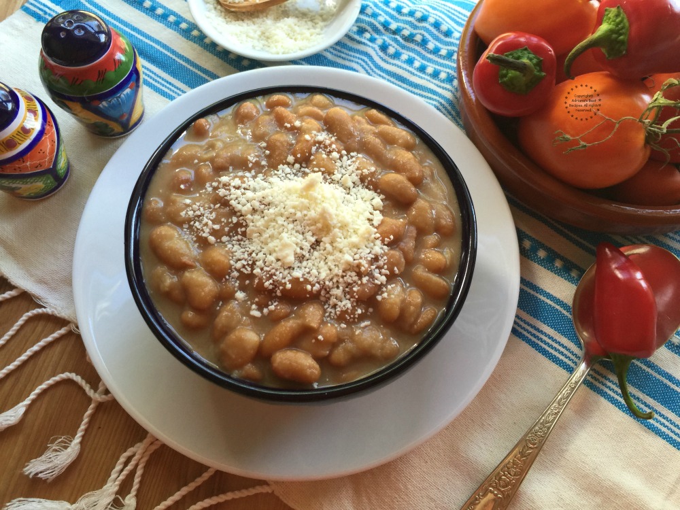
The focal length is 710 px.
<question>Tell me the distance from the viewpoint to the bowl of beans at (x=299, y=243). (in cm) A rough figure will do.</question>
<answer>About 30 cm from the camera.</answer>
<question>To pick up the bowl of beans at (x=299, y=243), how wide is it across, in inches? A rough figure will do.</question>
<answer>roughly 6 in</answer>
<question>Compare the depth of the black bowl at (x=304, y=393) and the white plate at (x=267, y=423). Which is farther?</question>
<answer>The white plate, I'd say.</answer>
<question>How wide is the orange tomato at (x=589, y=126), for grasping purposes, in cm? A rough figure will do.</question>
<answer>5 cm, roughly.</answer>
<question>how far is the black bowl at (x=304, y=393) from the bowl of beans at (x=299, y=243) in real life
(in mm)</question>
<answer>Somewhere around 62 mm.</answer>
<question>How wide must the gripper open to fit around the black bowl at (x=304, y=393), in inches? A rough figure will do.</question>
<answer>6 in</answer>
